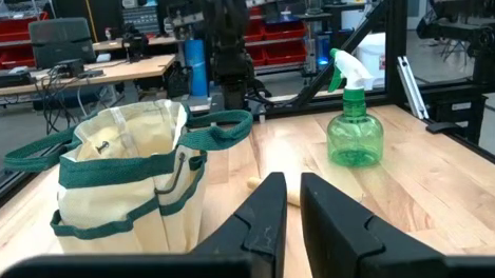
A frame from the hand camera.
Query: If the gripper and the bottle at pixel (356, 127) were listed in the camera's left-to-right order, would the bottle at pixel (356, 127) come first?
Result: No.
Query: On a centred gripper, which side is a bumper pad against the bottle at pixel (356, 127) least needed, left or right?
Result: Left.
